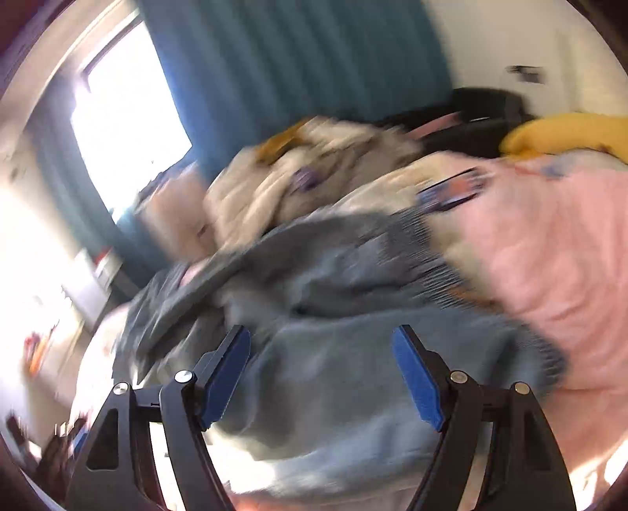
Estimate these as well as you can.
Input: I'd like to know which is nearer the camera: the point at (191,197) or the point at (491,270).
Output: The point at (491,270).
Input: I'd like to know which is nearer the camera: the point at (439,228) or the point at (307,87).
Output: The point at (439,228).
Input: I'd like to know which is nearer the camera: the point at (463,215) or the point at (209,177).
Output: The point at (463,215).
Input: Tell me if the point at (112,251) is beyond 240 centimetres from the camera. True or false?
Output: False.
